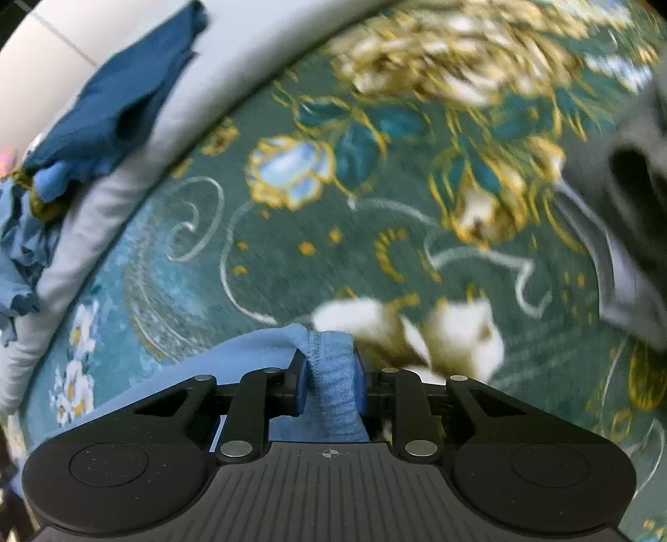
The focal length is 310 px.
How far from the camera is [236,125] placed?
27.0 cm

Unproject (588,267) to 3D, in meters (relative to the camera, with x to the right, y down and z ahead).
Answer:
(0.148, -0.011, 0.134)

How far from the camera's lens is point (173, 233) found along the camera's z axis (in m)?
0.26

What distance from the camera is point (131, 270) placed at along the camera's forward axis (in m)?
0.28

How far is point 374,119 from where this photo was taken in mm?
211

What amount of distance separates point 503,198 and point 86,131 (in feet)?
1.22

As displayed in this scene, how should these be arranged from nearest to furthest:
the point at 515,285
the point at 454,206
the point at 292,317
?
the point at 515,285 < the point at 454,206 < the point at 292,317

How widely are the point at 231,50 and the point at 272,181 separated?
0.18m

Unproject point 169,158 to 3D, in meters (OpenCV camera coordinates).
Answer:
(-0.171, -0.136, 0.278)

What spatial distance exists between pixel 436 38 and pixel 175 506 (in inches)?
13.76

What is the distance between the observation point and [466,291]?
0.525 ft

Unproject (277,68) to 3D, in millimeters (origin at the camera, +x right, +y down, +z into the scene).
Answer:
(-56, -229, 265)

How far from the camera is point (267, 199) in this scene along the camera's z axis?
0.747 ft

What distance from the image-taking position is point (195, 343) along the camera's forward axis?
0.721 ft

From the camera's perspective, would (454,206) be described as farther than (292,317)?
No

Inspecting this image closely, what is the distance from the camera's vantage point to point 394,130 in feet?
0.66

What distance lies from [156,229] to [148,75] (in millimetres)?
207

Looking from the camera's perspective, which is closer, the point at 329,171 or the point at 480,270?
the point at 480,270

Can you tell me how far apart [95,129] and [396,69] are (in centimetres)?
29.0

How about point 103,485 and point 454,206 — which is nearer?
point 103,485

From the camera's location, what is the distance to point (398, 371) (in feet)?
0.33

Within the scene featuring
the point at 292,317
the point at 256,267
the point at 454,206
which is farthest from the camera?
the point at 256,267

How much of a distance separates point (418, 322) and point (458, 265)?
3.9 centimetres
